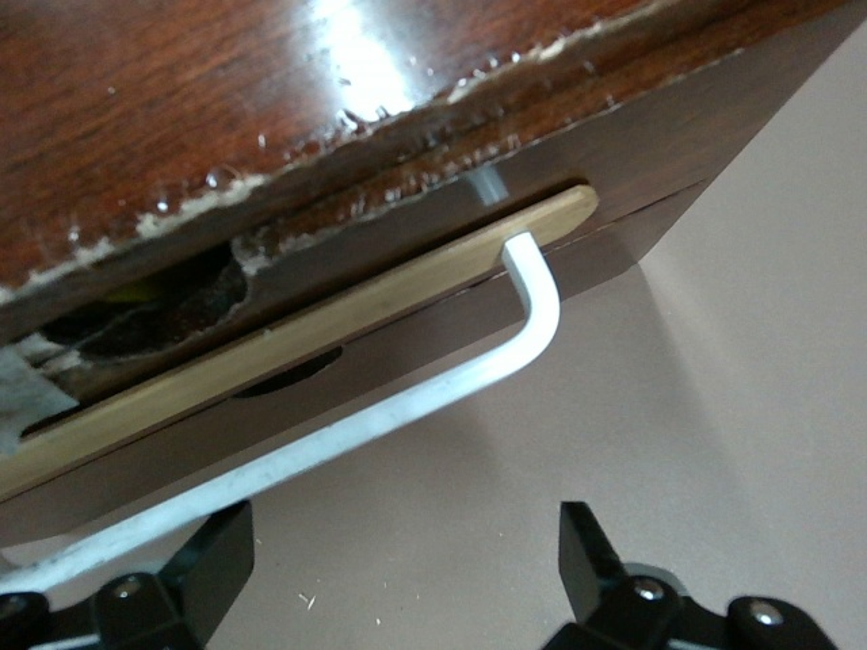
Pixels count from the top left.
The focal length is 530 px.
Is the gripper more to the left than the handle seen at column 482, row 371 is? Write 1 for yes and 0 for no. 1
